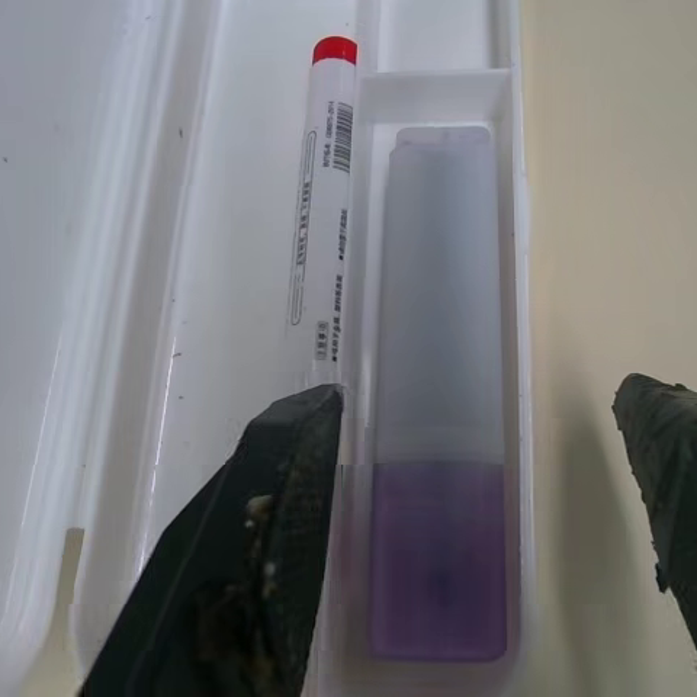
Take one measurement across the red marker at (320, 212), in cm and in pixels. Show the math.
Actual size ≈ 1.2 cm
Opposite edges: (297, 211), (349, 214)
Apparent size = √((349 - 297)² + (214 - 211)²) = 52 px
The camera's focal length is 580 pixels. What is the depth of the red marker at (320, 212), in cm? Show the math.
Depth = focal length · actual size / apparent size = 580 · 1.2 / 52 = 13.4 cm
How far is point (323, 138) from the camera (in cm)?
13.9
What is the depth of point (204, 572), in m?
0.06
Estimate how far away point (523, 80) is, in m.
0.15
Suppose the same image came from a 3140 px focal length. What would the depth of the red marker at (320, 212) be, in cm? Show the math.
Depth = focal length · actual size / apparent size = 3140 · 1.2 / 52 = 72.5 cm
